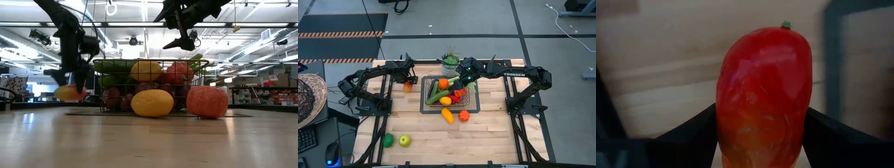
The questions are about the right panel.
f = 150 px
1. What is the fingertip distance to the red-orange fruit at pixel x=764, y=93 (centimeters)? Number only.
4.0
